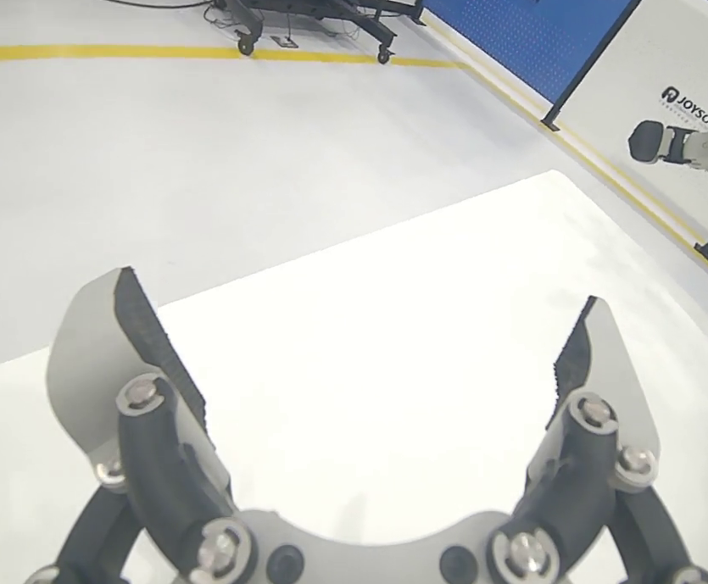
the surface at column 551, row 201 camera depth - 27.4 in
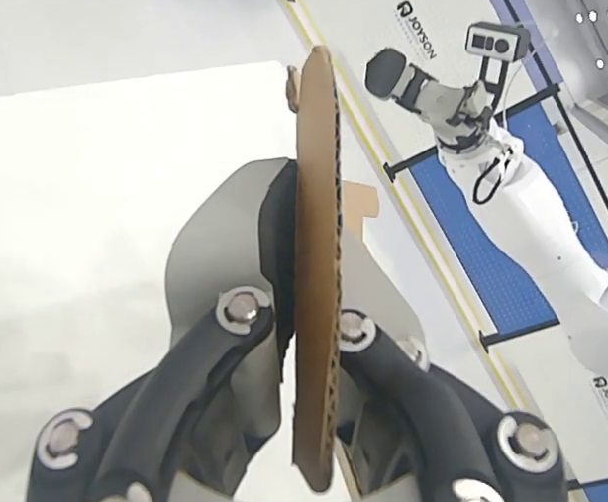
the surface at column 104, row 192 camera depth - 13.7 in
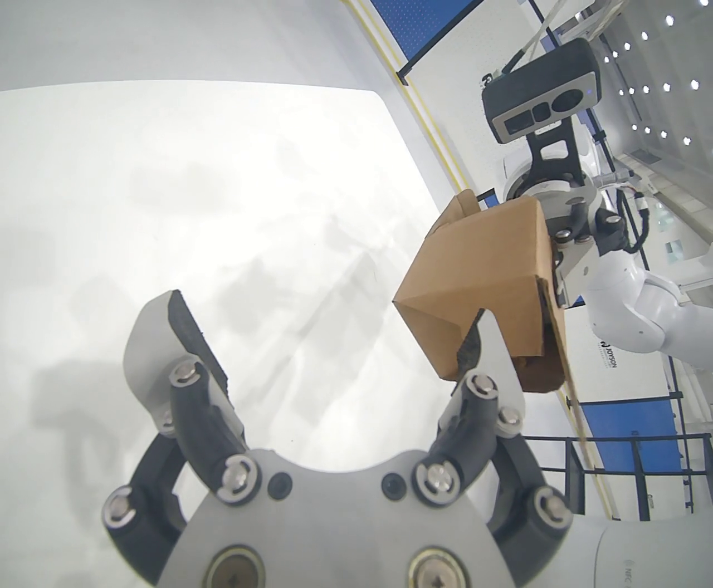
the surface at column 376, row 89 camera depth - 82.0 in
